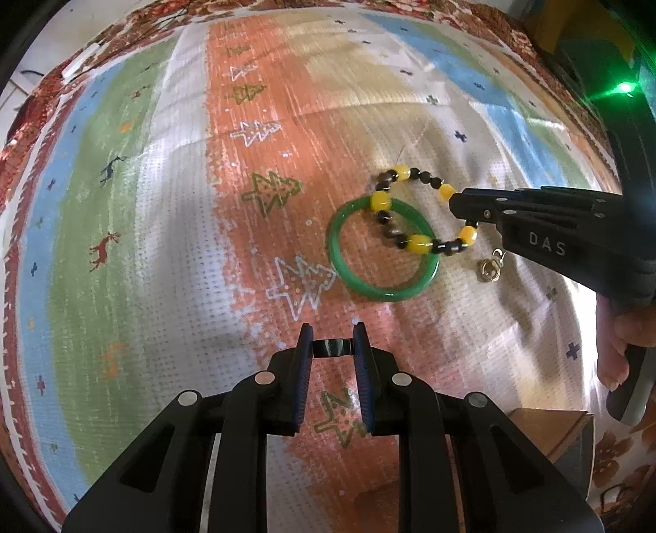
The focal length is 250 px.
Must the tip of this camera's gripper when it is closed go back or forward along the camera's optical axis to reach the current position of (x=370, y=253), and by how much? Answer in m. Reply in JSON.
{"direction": "forward", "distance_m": 0.027}

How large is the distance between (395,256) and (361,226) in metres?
0.03

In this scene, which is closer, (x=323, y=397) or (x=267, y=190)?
(x=323, y=397)

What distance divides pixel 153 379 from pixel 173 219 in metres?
0.11

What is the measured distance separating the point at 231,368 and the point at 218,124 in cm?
19.7

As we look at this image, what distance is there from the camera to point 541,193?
4.80 inches

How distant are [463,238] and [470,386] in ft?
0.32

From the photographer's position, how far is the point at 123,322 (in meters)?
0.12

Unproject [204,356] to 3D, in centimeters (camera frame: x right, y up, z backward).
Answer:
(-7.2, -4.8, -12.2)

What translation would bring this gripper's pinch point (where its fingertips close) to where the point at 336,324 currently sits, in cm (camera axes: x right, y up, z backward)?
(0.2, 0.5, -1.0)

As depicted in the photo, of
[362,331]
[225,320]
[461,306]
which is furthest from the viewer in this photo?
[461,306]

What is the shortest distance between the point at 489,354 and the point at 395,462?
0.09 metres

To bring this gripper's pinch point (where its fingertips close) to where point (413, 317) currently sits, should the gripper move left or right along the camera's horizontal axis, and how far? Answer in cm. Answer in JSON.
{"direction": "right", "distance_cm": 5.0}

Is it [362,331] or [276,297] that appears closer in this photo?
[362,331]

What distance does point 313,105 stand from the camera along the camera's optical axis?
196 mm

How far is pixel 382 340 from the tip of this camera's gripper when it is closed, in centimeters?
3.2

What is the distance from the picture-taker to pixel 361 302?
0.482 ft

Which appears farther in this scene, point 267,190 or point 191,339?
point 267,190

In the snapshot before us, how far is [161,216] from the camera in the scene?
14.5 cm

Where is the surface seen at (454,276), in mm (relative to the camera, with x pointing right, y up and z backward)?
(83, -4, -158)

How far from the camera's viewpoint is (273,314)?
138 mm

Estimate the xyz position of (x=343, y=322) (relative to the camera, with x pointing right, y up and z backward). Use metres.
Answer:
(0.006, -0.029, -0.142)

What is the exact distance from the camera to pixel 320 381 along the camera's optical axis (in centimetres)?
12.9

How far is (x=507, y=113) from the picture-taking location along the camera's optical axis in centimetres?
23.7

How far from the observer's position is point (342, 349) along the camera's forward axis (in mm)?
109

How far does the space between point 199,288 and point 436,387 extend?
154mm

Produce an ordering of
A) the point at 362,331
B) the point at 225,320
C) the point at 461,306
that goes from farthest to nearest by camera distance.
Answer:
the point at 461,306 → the point at 225,320 → the point at 362,331
